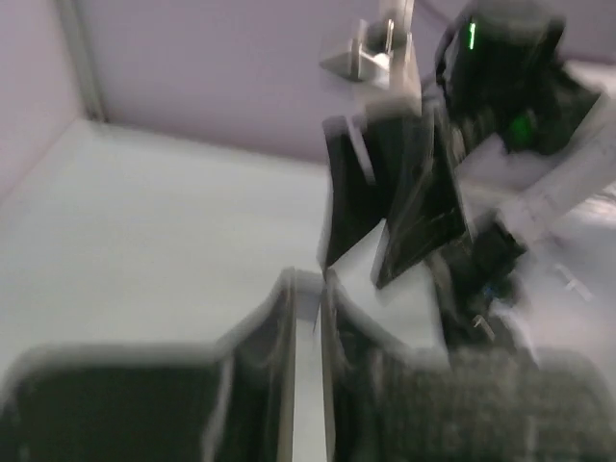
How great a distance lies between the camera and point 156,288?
21.75 inches

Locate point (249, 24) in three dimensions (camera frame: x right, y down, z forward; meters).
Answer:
(-0.110, -0.373, 0.664)

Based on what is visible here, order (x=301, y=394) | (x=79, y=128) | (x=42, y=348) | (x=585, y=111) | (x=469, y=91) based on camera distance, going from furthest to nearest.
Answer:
(x=79, y=128), (x=42, y=348), (x=585, y=111), (x=469, y=91), (x=301, y=394)

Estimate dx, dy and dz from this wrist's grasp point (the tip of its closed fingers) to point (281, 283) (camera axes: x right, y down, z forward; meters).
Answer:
(-0.046, 0.061, 0.450)

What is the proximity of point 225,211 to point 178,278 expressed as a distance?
16.2 cm

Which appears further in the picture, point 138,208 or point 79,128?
point 79,128

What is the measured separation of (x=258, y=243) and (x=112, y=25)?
48.6 cm

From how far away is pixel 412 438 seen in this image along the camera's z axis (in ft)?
0.100

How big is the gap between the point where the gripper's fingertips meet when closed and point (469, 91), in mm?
238

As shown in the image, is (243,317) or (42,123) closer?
(243,317)

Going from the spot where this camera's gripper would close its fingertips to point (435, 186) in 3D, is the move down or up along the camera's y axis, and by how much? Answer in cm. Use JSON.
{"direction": "up", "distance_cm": 5.2}

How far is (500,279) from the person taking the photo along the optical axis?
55.6 cm

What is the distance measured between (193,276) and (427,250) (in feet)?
1.323

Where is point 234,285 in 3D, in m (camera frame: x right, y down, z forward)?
(-0.119, 0.079, 0.581)

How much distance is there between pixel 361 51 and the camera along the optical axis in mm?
261

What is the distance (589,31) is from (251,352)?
0.769m

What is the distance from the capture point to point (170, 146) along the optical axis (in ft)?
2.527

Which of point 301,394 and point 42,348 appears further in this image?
point 42,348

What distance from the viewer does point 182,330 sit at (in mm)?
517

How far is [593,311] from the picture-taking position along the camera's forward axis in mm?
701

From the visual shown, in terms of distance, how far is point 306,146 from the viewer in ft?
2.761

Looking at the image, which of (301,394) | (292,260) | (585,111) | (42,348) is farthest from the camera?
(292,260)

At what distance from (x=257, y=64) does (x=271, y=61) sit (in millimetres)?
29

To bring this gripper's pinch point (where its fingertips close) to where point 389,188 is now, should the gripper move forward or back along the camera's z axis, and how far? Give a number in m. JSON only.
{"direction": "forward", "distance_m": 0.171}

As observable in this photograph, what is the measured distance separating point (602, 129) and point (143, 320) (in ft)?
1.922

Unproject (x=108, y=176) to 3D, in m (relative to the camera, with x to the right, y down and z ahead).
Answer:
(-0.369, -0.105, 0.679)

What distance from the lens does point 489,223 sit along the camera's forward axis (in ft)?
1.856
